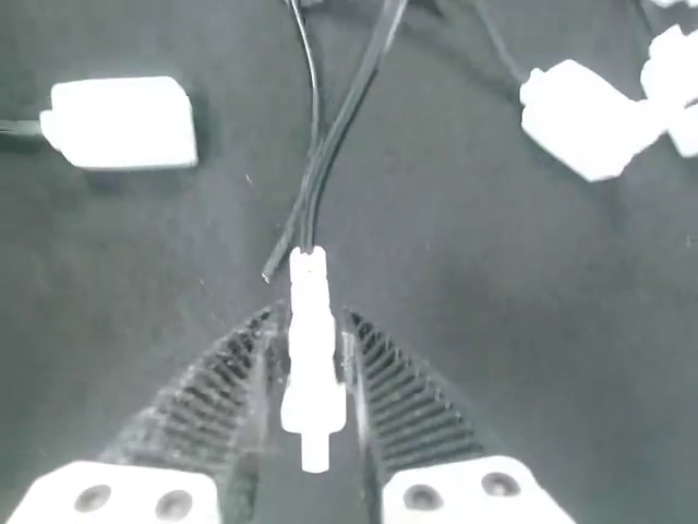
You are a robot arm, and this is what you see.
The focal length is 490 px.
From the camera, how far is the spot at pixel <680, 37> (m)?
Approximately 0.236 m.
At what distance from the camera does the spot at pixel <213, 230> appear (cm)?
Estimated at 22.3 cm.
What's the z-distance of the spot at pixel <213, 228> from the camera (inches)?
Somewhere near 8.8 in.
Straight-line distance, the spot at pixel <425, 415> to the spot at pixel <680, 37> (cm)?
Just about 24.6 cm.
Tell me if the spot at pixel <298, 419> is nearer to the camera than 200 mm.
Yes
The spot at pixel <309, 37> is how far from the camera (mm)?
Estimated at 226 mm.
